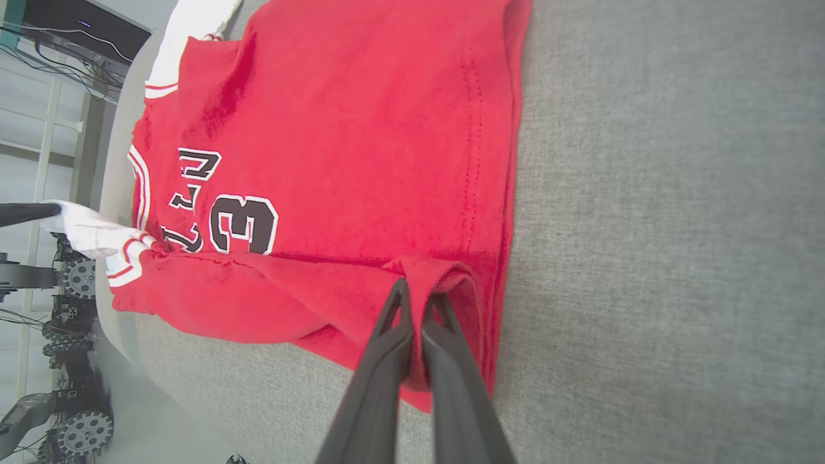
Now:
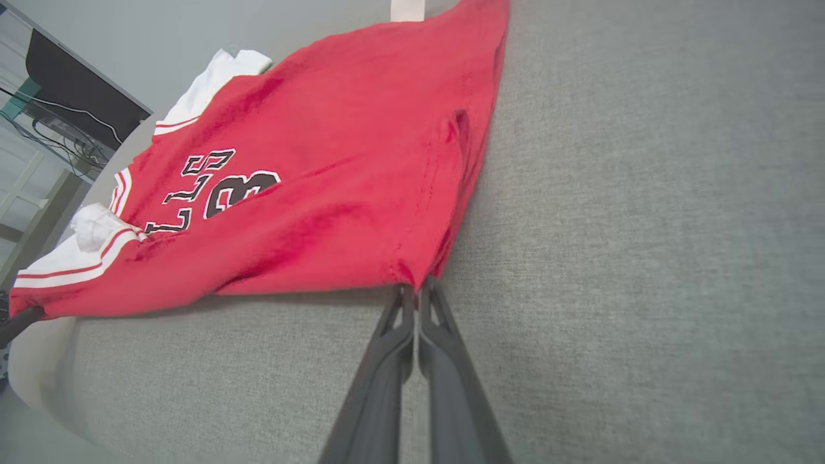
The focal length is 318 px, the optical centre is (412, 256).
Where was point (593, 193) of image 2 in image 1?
[626, 404]
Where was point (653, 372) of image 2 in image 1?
out of view
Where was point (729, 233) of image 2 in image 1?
out of view
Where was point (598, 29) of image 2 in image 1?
[705, 88]
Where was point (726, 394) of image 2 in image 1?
out of view
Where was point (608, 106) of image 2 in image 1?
[682, 270]
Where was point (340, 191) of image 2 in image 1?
[330, 294]
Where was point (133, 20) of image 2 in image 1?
out of view
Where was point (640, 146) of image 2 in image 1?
[709, 358]
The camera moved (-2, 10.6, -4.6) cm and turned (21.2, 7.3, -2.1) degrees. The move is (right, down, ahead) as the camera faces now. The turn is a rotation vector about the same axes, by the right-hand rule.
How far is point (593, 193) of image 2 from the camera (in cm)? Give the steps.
In image 1: (626, 404)
Lens distortion: small
Without the rotation = (626, 404) rotated by (-21.2, -7.3, 2.1) degrees = (614, 573)
Shift in y = 573 - 193 = 380 px
Pixels from centre = 573 - 256 = 317 px
Depth = (focal length · move down - pixels from centre · move ahead) / shift = (318 · 10.6 - 317 · (-4.6)) / 380 = (3370.8 - (-1458.2)) / 380 = 4829 / 380 = 12.7 cm
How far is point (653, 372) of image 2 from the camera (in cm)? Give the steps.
In image 1: out of view, so can't triangulate
Depth ≈ 9.6 cm
